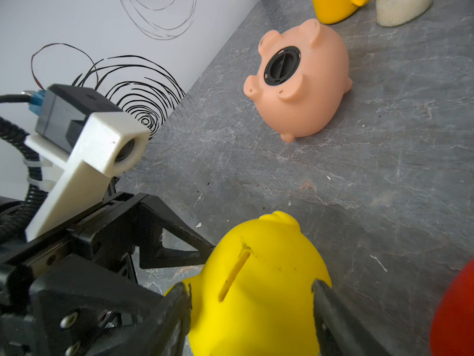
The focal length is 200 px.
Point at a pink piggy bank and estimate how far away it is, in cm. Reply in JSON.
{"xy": [304, 79], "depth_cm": 18.4}
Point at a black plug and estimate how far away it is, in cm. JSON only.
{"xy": [281, 65], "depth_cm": 21.4}
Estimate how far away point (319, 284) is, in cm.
8.8
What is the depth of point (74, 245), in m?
0.128
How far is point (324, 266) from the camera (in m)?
0.141
